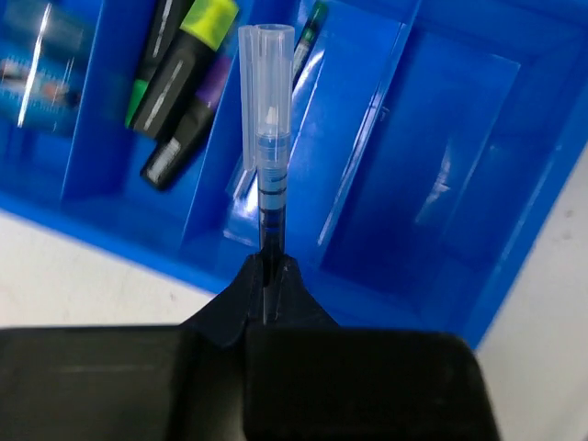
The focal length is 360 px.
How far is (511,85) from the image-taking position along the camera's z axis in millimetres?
233

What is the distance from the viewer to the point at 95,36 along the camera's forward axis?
0.205 m

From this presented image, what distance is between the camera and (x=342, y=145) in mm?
252

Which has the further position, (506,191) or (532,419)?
(532,419)

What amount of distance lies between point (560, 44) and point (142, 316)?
337 mm

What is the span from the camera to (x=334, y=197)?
0.259 meters

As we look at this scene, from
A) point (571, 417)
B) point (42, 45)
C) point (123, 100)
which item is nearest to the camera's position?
point (42, 45)

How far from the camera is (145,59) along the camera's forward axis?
0.801ft

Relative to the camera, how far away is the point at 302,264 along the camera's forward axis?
10.62 inches

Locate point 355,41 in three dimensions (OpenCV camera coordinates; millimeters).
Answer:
(45, -121, 238)

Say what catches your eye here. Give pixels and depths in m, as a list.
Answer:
- thin pen (267, 138): 0.113 m
- blue pack (37, 64): 0.206 m
- tray (441, 165): 0.248 m

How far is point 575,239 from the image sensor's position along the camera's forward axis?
24.9 centimetres

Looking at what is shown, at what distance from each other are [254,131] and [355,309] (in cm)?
14.7

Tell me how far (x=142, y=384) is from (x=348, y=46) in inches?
9.91

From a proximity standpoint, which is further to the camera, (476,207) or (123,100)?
(123,100)

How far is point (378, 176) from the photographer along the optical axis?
0.254 metres

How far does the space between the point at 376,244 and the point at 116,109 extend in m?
0.204

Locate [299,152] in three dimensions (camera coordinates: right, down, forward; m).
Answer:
(0.009, -0.051, 0.257)
